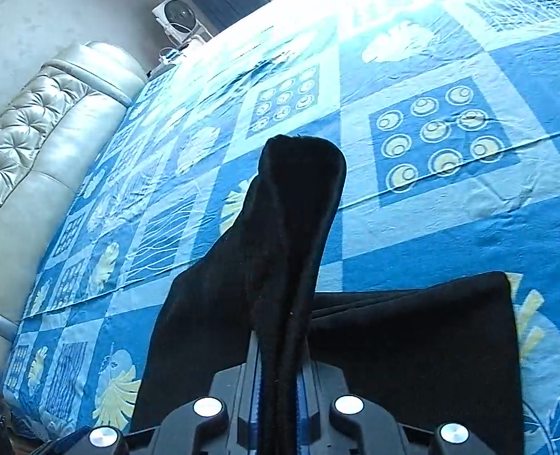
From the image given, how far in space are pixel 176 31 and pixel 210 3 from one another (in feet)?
1.611

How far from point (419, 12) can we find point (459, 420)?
628mm

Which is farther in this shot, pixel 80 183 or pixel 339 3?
pixel 80 183

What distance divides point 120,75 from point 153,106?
1.859 feet

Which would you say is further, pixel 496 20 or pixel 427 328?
pixel 496 20

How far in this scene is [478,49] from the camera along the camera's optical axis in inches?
13.69

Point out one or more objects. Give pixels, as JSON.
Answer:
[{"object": "pants", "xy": [299, 215]}]

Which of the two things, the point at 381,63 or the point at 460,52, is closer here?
the point at 460,52

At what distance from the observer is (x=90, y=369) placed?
46.2cm

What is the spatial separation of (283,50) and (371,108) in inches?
17.39

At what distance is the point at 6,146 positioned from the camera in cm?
106.9

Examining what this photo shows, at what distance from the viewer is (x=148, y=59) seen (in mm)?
2219

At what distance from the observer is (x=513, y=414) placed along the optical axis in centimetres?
13.2

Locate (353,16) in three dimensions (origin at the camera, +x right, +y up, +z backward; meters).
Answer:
(0.159, 0.468, -0.636)

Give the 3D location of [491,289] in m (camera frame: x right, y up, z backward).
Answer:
(0.126, -0.035, -0.172)

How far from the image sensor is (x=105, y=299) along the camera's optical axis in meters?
0.563

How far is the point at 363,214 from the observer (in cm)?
31.7

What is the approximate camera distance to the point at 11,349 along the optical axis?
0.827 metres
